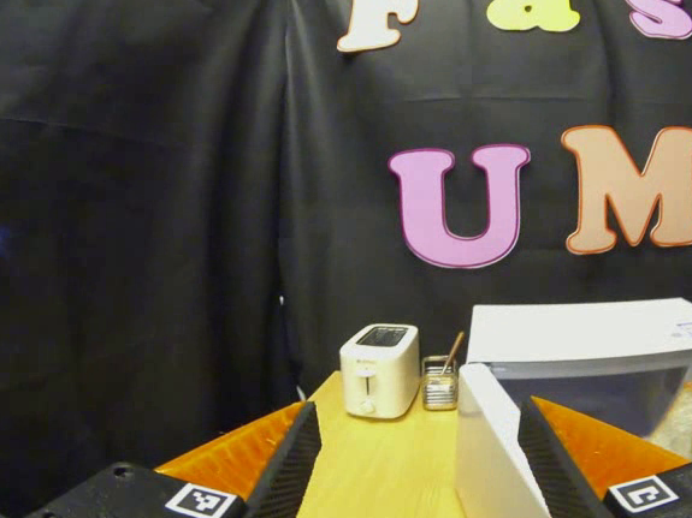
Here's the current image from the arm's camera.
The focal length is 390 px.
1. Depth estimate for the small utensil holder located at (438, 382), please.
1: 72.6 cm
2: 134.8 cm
1: 72.6 cm
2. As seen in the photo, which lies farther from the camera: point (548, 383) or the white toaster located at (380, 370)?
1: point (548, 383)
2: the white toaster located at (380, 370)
2: the white toaster located at (380, 370)
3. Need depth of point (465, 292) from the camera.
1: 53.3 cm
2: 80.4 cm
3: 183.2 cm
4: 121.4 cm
2: 80.4 cm
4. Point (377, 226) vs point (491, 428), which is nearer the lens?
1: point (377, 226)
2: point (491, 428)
2: point (491, 428)
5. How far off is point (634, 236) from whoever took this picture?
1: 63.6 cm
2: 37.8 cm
1: 63.6 cm
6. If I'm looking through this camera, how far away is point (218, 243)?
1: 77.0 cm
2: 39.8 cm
1: 77.0 cm
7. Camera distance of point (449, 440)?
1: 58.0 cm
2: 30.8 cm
1: 58.0 cm
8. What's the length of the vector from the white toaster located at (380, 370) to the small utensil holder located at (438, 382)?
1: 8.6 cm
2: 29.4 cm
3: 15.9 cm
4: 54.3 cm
3: 15.9 cm
